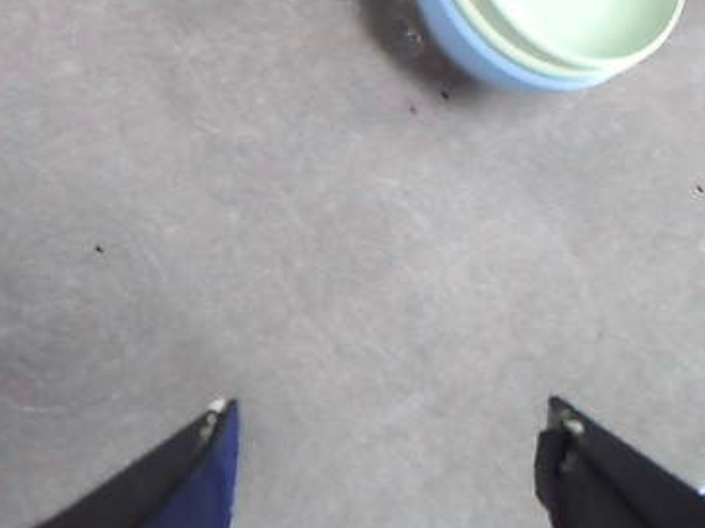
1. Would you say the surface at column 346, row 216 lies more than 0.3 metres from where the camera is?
yes
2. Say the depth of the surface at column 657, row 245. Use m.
0.504 metres
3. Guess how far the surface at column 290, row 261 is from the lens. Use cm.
44.0 centimetres
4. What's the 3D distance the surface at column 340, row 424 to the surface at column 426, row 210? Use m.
0.130 metres
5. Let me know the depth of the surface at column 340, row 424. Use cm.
40.8 centimetres
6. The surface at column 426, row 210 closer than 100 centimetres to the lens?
yes
